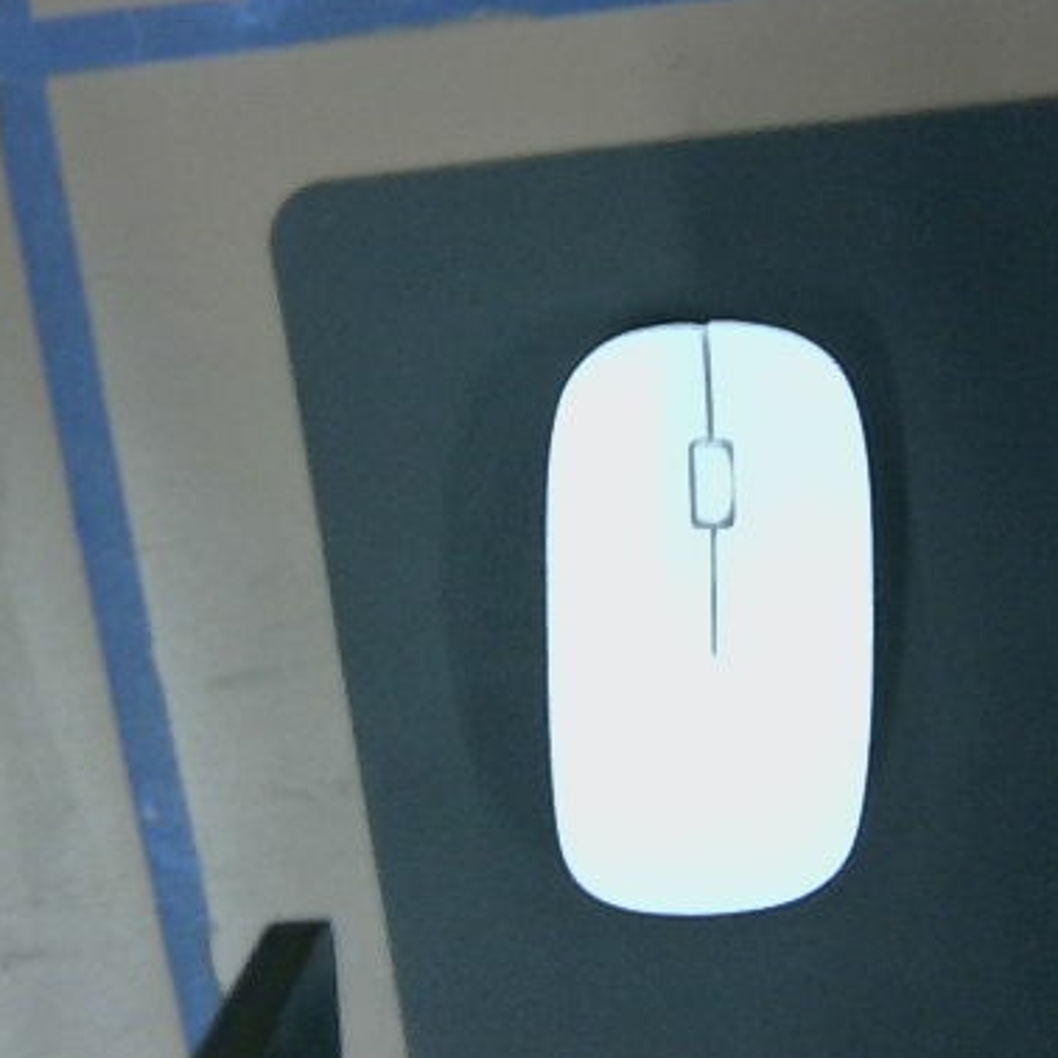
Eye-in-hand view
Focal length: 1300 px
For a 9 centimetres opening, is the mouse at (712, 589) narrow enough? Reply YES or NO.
YES

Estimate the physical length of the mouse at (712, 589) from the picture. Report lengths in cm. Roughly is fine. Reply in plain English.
In real life, the mouse at (712, 589) is about 11 centimetres long.

